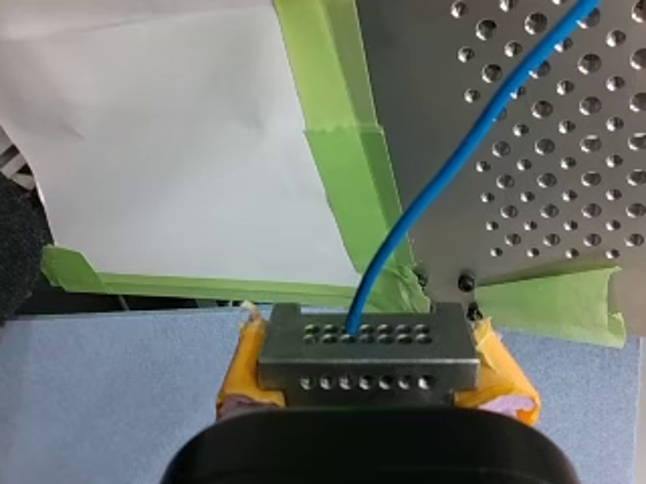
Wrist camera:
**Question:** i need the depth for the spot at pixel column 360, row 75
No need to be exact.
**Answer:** 12in

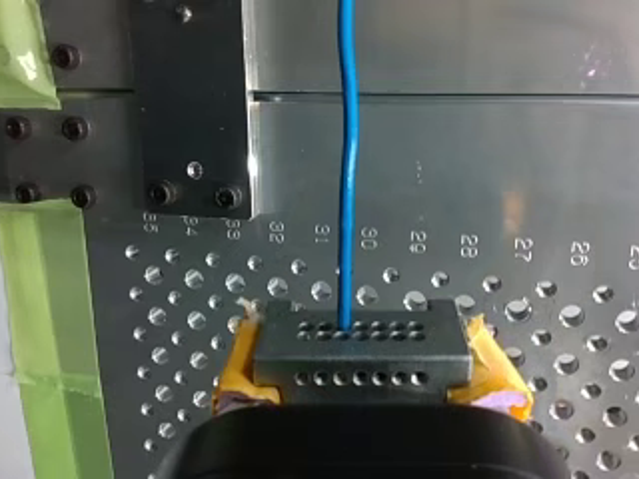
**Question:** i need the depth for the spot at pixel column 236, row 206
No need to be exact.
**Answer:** 10in

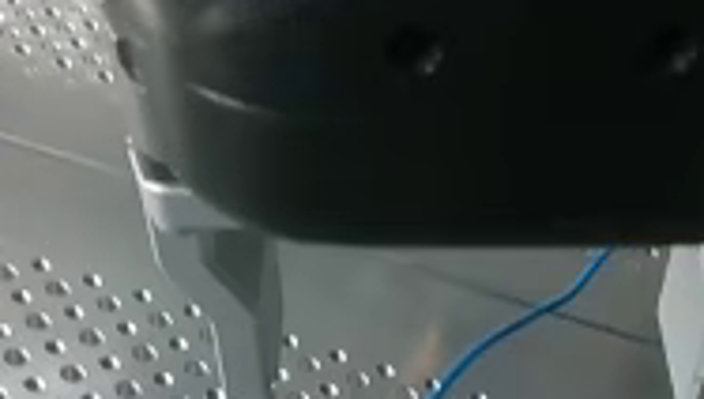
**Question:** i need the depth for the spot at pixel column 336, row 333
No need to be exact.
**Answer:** 18in

